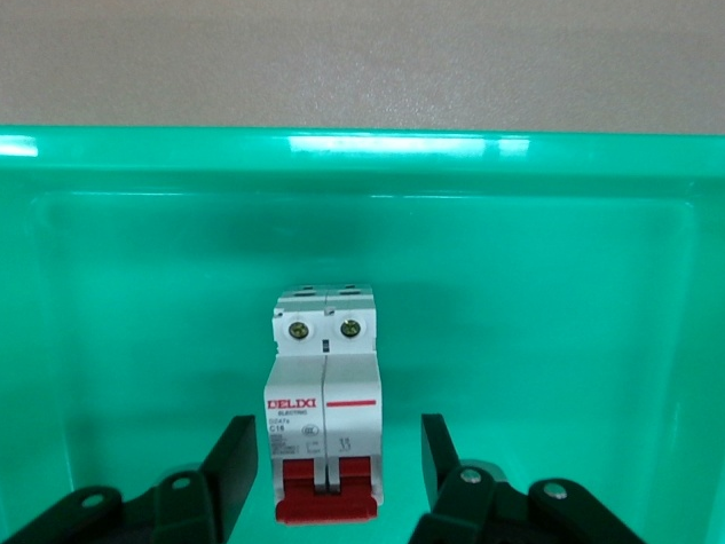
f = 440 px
estimated depth of the green tray at pixel 136,283 ... 19.1 centimeters
the spot at 398,173 to the green tray at pixel 136,283 straight line ... 12.2 centimeters
the spot at 522,521 distance from viewpoint ... 10.2 centimeters
